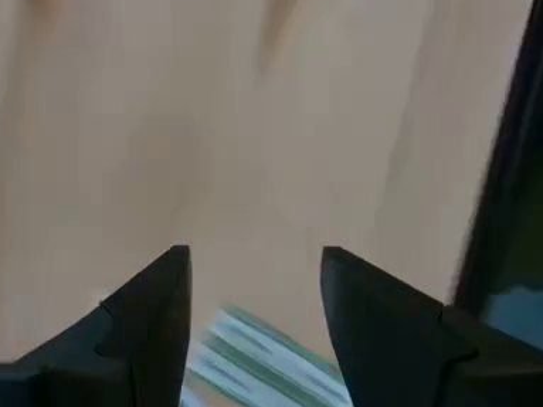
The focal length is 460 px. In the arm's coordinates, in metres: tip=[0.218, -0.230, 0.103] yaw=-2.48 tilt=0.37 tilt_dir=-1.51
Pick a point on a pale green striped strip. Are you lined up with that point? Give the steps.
Pale green striped strip: pixel (267, 359)
Going straight down, the gripper lands at: (193, 223)
Gap right in the image ≈ 0.036 m
Gap up in the image ≈ -0.068 m
Image right, in the arm's axes = (cos(yaw), sin(yaw)) = (cos(-2.48), sin(-2.48)) = (-0.789, -0.614)
Image up, in the arm's axes = (-sin(yaw), cos(yaw)) = (0.614, -0.789)
Move = gap right × image right + gap up × image up = 0.036 × (-0.789, -0.614) + (-0.068) × (0.614, -0.789) = (-0.070, 0.032) m
Target = tip + move = (0.218, -0.230) + (-0.070, 0.032) = (0.148, -0.198) m
Length of the move = √((-0.070)² + 0.032²) = 0.077 m
Lined up (within 0.02 m)? 0.077 ≥ 0.02, so no
